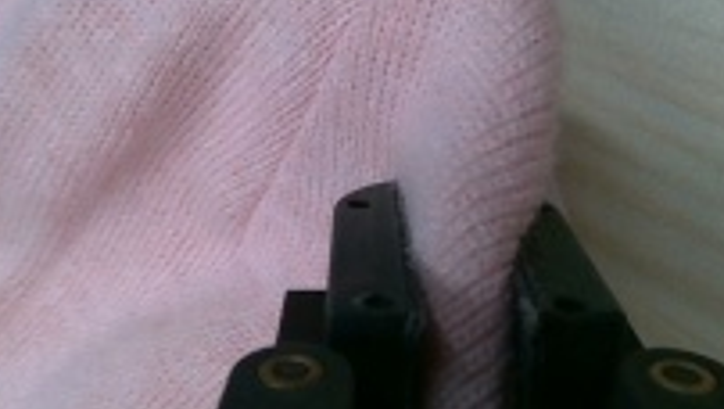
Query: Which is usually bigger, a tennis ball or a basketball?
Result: A basketball.
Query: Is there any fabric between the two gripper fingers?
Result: Yes, a fold of the fabric is between them.
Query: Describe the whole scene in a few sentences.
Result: A pale pink knitted fabric fills most of the view, with soft folds running through it. Two black gripper fingers at the bottom are on either side of a raised fold of the fabric. On the right is a light surface with a faint grain, like pale wood.
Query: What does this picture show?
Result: It shows a black two-fingered gripper around a fold of pink knitted fabric lying on a light surface.
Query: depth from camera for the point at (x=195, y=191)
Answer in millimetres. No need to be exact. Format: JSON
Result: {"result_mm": 110}
